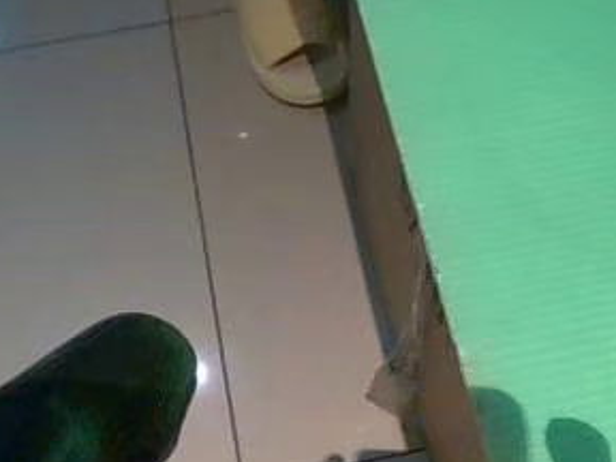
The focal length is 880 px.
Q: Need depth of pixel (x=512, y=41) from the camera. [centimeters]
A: 25.1 centimetres.
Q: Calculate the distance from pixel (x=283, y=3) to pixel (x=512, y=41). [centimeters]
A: 69.7 centimetres.
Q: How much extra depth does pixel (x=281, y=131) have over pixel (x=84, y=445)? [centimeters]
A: 84.6 centimetres.
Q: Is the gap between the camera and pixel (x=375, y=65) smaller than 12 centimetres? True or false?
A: False.
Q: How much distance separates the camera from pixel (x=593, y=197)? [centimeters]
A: 22.3 centimetres.
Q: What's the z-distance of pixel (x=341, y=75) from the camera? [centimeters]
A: 91.3 centimetres.
